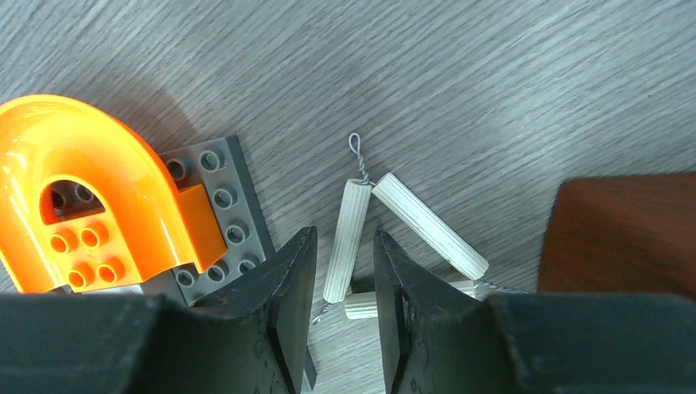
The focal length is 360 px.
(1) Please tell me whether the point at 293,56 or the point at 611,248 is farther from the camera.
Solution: The point at 293,56
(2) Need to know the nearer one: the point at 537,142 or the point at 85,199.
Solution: The point at 537,142
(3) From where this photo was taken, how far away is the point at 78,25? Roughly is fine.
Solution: Roughly 146 millimetres
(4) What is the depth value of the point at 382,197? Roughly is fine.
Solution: Roughly 139 millimetres
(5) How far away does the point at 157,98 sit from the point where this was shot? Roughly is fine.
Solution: Roughly 150 millimetres
